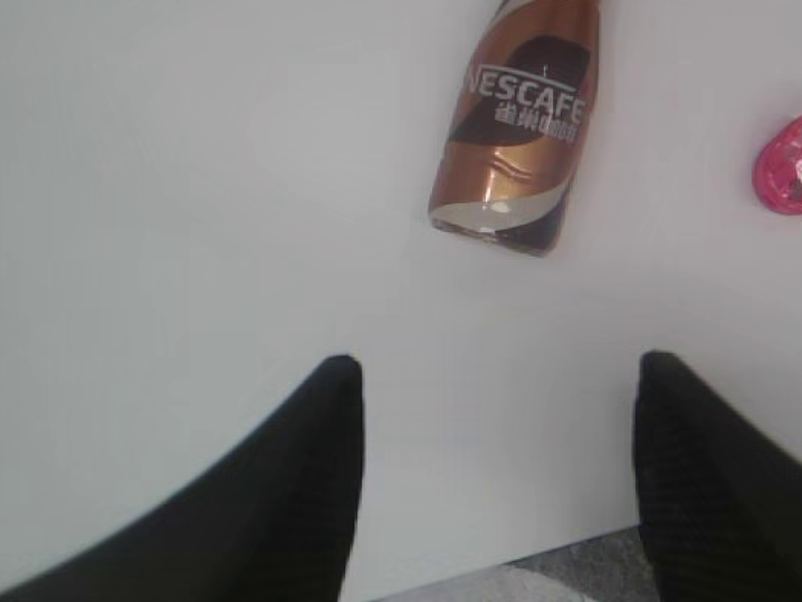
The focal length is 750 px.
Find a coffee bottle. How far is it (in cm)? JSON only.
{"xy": [524, 106], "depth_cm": 29.2}
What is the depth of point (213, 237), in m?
0.364
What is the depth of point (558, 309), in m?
0.345
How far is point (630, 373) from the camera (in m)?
0.340
